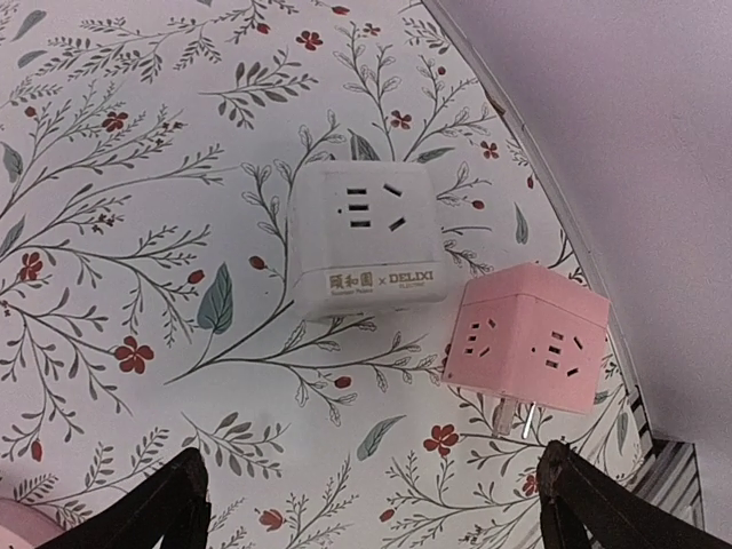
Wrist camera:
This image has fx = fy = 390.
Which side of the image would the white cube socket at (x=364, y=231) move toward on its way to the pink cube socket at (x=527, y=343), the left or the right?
right
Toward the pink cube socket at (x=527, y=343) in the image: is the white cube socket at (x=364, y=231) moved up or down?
down
